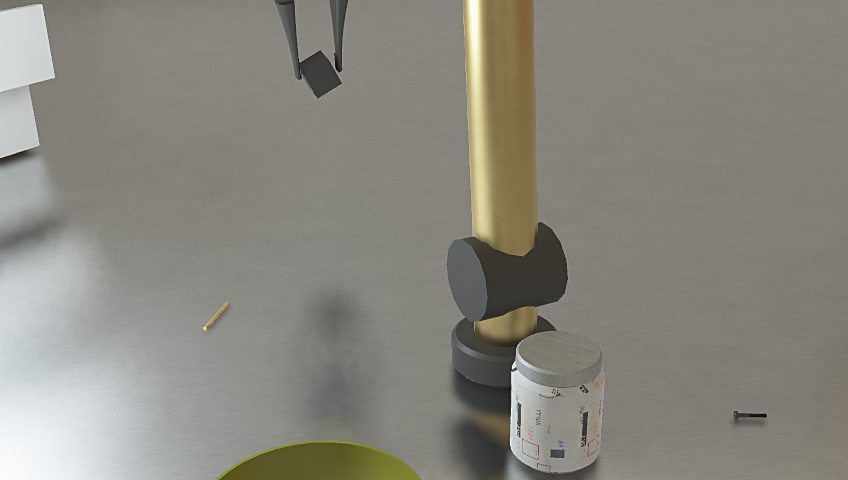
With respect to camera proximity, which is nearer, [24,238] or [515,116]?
[515,116]

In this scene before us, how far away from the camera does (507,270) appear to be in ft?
2.975

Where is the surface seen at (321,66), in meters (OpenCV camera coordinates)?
(-0.139, -0.235, 1.313)

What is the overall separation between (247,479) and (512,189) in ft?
1.137

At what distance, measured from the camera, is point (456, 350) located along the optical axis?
0.964m

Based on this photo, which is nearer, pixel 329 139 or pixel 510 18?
pixel 510 18

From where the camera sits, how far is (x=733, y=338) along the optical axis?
1.028 metres

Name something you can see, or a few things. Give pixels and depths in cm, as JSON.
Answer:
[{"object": "jar", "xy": [557, 401], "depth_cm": 78.8}]

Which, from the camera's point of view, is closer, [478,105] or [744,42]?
[478,105]

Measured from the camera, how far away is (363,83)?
2.030 metres

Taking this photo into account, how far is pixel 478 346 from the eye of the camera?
3.125 ft

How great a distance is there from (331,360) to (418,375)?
0.095m

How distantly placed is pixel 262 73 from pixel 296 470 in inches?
57.74

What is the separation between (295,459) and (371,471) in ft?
0.208

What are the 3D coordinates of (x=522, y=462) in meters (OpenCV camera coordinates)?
(0.085, 0.192, 0.839)

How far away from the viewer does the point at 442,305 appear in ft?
3.637

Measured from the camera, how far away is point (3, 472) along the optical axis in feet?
2.751

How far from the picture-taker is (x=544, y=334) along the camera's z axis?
839 millimetres
